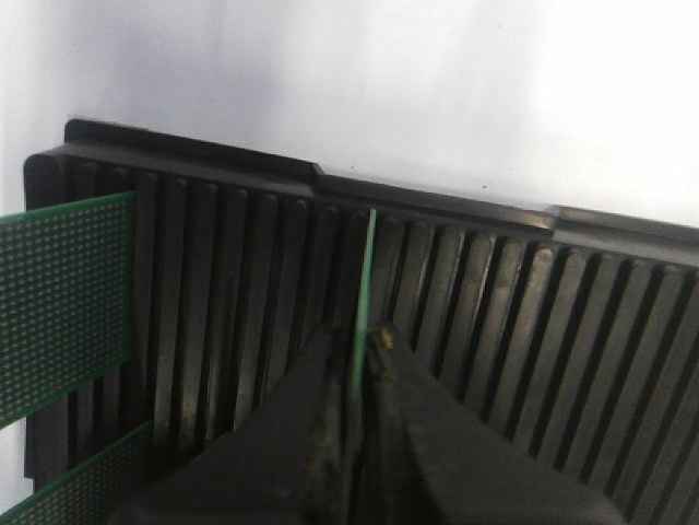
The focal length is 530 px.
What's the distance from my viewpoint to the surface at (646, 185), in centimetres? 18.7
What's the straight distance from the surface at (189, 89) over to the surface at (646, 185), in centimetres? 16.4
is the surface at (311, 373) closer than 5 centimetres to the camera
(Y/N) N
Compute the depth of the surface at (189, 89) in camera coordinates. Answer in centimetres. 19.2
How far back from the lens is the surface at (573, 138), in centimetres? 18.6
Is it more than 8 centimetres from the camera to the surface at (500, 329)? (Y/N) Y
